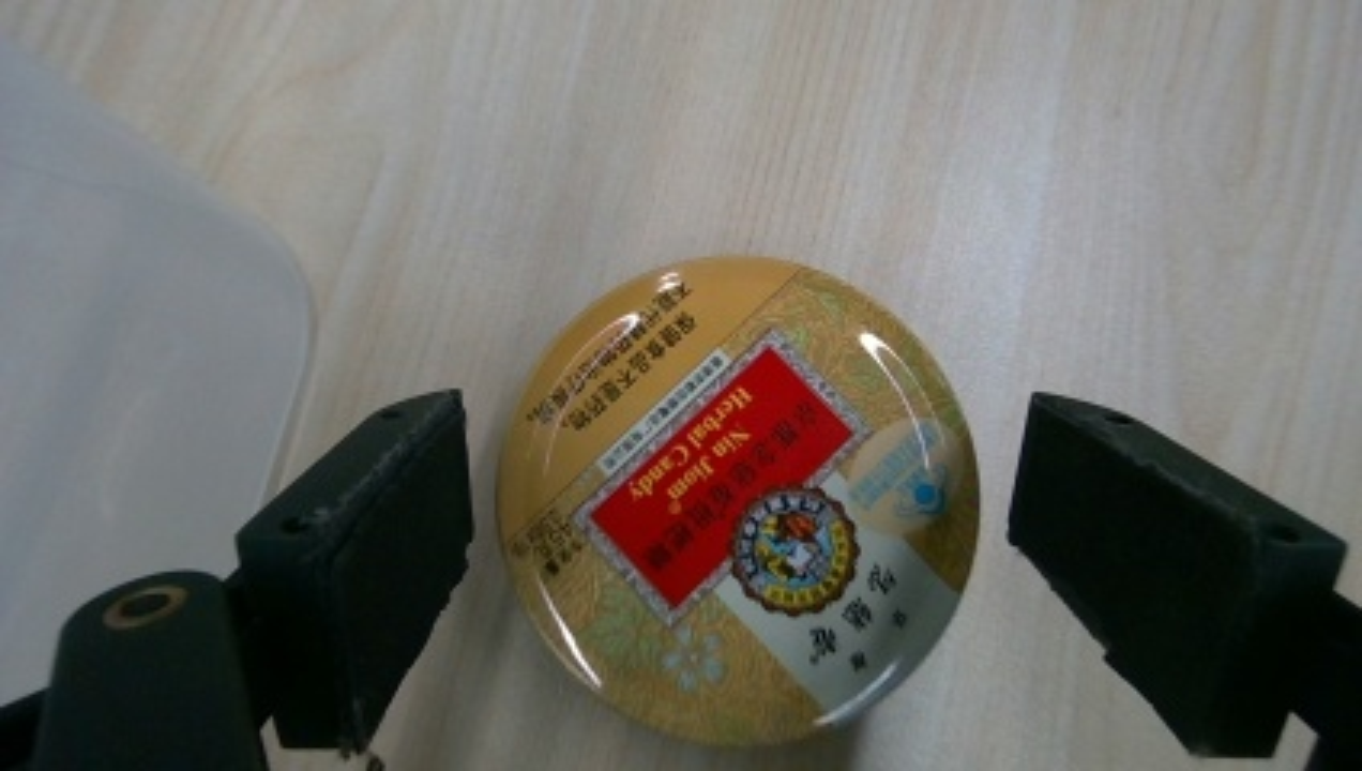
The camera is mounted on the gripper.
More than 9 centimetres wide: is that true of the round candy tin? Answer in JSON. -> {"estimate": false}
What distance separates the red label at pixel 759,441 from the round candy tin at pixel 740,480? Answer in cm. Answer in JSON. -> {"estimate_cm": 0.6}
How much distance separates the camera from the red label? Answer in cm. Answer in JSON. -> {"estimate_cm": 10.2}
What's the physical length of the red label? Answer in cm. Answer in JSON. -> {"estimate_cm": 3.6}
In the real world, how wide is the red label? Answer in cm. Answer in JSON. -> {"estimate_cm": 1.5}
